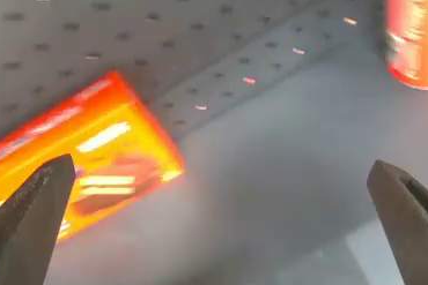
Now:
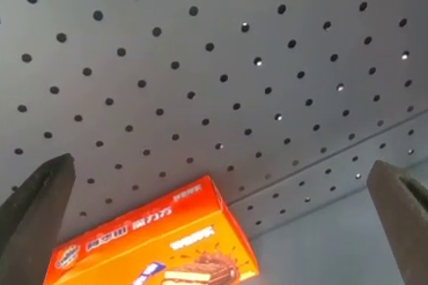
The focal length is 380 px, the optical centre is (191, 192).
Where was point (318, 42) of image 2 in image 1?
out of view
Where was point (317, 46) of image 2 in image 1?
out of view
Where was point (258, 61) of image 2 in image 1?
out of view
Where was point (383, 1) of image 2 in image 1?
out of view
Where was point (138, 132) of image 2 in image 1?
[26, 20]
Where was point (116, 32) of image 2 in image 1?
out of view
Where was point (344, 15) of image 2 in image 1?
out of view
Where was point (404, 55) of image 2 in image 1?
out of view
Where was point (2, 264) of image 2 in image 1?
on the gripper
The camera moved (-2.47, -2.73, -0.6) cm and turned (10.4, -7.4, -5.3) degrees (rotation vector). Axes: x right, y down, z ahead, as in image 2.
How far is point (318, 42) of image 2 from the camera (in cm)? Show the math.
Same point in image 1: out of view, so can't triangulate
Depth ≈ 24.8 cm
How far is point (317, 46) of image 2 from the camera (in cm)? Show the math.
Same point in image 1: out of view, so can't triangulate
Depth ≈ 25.0 cm
